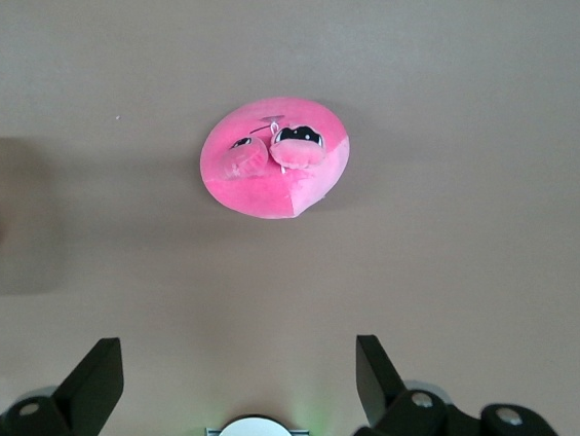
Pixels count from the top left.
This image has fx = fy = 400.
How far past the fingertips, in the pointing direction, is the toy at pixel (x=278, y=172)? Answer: 278mm
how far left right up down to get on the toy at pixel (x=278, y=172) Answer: right by 27mm, up by 57mm
